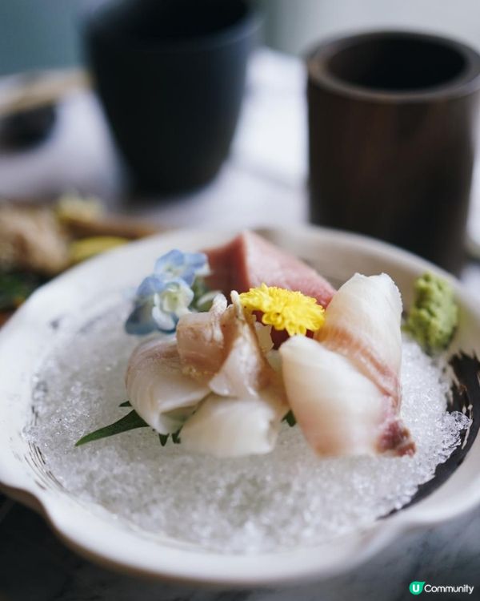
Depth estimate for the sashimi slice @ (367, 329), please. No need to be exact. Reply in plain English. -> 39 centimetres or so.
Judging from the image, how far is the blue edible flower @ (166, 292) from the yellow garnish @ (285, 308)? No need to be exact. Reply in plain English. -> 6 centimetres
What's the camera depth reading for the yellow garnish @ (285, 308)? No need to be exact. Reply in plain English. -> The depth is 39 centimetres.
